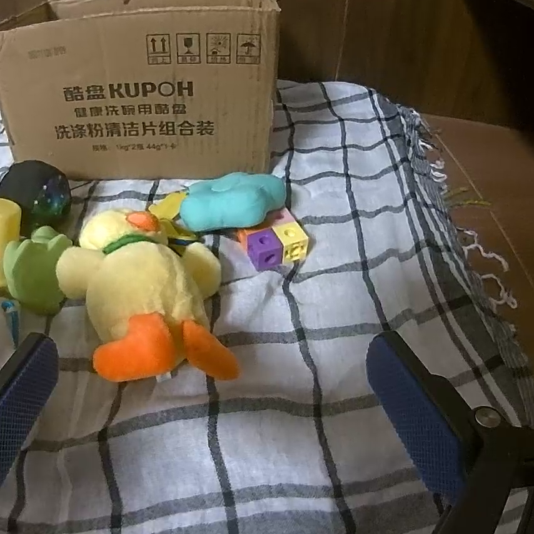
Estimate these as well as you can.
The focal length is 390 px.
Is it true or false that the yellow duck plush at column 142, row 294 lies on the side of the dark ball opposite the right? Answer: False.
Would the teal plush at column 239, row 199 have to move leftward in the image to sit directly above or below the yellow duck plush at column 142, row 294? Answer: Yes.
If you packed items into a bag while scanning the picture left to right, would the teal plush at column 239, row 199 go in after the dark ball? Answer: Yes.
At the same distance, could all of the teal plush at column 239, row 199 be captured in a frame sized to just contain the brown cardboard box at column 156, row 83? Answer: Yes.
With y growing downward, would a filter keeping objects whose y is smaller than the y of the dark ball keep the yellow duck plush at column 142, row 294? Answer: No.
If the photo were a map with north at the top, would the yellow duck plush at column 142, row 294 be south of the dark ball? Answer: Yes.
